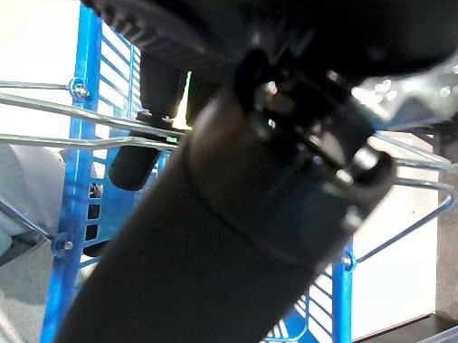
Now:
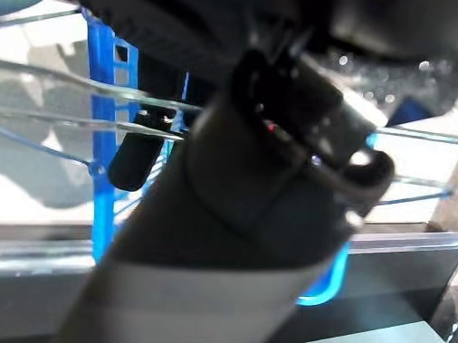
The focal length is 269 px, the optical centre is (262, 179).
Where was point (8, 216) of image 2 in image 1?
out of view
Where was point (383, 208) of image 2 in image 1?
[386, 313]
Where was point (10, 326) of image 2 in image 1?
out of view
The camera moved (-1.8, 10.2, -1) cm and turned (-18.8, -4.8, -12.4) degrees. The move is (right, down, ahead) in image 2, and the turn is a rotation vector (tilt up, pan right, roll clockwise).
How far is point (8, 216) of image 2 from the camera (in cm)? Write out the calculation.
Same point in image 1: out of view, so can't triangulate
Estimated depth ~ 51.9 cm
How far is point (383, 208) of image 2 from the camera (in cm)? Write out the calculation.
Same point in image 1: (386, 313)
Lens distortion: small
Corrected for the turn = (386, 313) rotated by (18.8, 4.8, 12.4) degrees = (378, 242)
Shift in y = 242 - 208 = 34 px
Pixels from centre = 242 - 179 = 63 px
Depth = (focal length * move down - pixels from centre * move ahead) / shift = (269 * 10.2 - 63 * (-1)) / 34 = (2743.8 - (-63)) / 34 = 2806.8 / 34 = 82.6 cm
